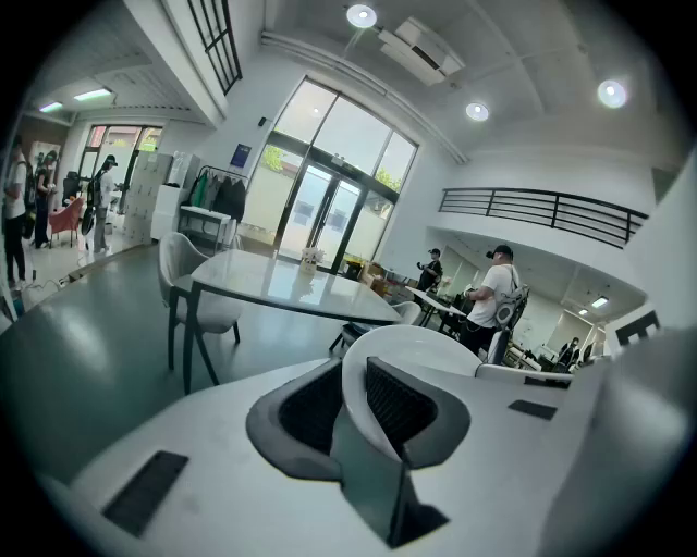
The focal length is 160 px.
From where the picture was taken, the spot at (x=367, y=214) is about 414 centimetres away.
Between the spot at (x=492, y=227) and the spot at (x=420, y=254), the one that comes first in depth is the spot at (x=492, y=227).
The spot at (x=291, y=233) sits 358 centimetres from the camera.
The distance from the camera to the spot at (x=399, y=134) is 360 centimetres.
